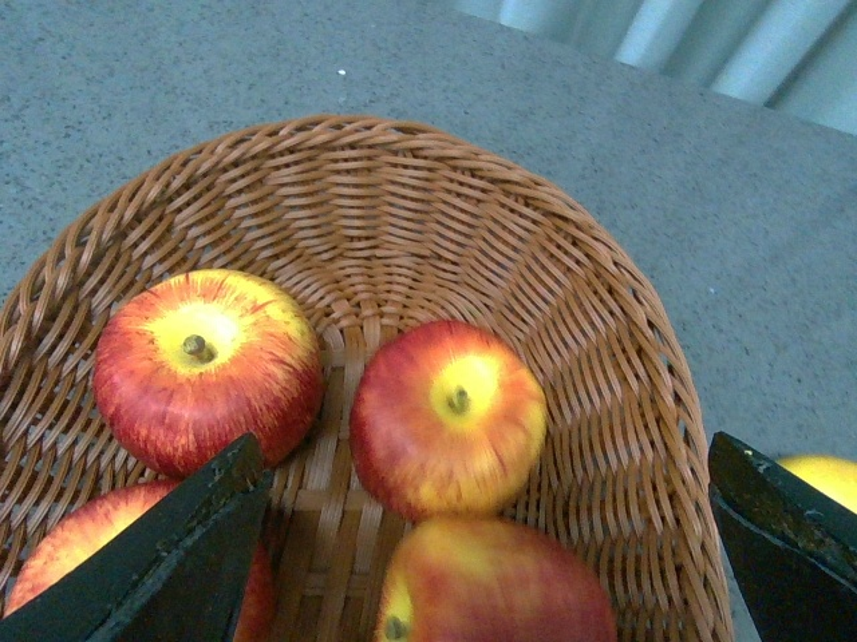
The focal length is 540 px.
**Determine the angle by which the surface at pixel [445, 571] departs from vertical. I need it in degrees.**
around 47 degrees

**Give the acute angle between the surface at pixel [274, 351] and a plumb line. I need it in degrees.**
around 76 degrees

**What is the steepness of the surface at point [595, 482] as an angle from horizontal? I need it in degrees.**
around 61 degrees

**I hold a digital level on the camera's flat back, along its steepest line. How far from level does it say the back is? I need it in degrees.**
around 32 degrees

